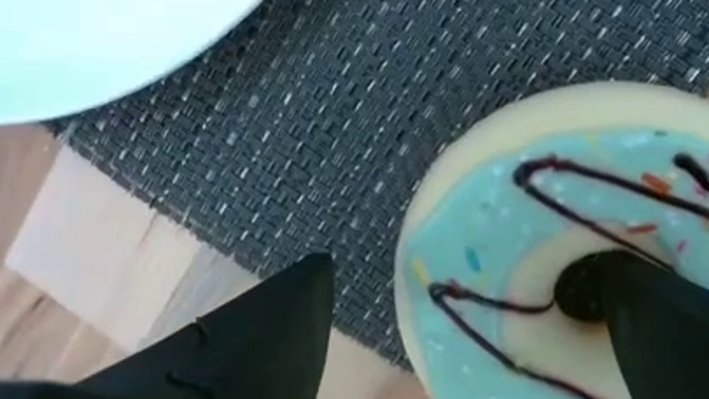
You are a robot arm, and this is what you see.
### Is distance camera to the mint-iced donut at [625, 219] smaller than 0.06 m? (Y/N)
N

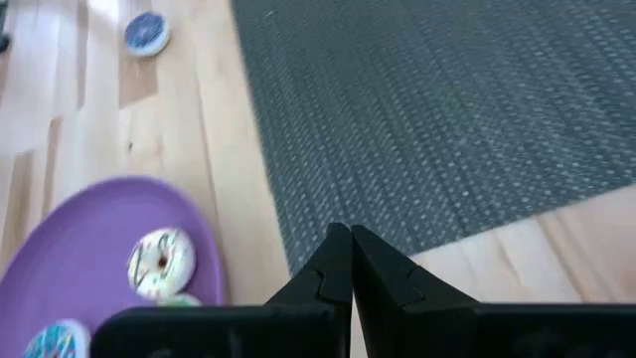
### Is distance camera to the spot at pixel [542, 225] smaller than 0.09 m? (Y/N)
N

